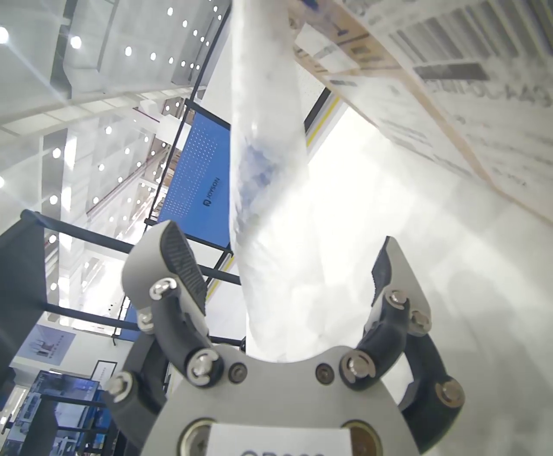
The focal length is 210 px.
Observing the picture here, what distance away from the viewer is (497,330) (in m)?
0.09

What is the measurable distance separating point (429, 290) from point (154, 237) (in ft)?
0.52

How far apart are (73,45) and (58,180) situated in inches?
87.05

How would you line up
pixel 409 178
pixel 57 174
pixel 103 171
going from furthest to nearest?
pixel 103 171 > pixel 57 174 > pixel 409 178

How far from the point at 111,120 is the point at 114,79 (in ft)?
2.56

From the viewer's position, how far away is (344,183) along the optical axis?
243 mm

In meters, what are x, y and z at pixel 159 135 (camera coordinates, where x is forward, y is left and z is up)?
(4.369, 2.641, 2.024)

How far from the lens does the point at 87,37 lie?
9.634 ft

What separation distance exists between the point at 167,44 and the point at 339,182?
6.23 m

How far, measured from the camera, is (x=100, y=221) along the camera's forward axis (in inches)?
175.93

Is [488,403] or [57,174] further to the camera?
[57,174]

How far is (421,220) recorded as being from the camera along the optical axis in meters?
0.15

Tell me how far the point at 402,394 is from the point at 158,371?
136 mm

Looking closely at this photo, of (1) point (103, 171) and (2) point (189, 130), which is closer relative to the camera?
(2) point (189, 130)

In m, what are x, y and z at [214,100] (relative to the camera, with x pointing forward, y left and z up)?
(1.915, 0.632, 1.215)

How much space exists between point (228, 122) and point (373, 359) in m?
2.33

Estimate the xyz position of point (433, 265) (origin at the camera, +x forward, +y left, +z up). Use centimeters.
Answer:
(13.2, -9.9, -2.4)

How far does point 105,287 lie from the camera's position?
13.989 ft

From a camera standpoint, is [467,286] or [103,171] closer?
[467,286]

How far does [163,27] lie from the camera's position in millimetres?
3967

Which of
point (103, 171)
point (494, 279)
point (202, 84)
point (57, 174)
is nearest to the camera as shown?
point (494, 279)

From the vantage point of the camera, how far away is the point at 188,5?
4.01 meters

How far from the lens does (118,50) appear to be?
137.91 inches
